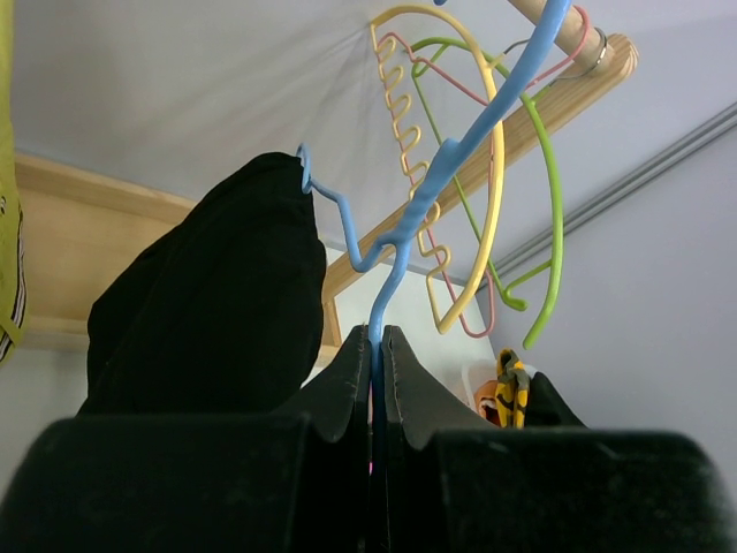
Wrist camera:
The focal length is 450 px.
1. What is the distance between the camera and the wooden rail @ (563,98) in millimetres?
441 mm
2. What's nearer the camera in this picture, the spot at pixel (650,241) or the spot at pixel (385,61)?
the spot at pixel (385,61)
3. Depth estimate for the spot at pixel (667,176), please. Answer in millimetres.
896 mm
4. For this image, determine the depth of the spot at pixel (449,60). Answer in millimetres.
630 mm
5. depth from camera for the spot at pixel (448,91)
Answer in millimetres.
680 mm
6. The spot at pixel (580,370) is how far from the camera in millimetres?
966 mm
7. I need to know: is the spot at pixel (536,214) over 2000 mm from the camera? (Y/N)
N
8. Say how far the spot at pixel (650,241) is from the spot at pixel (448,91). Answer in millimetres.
539 mm
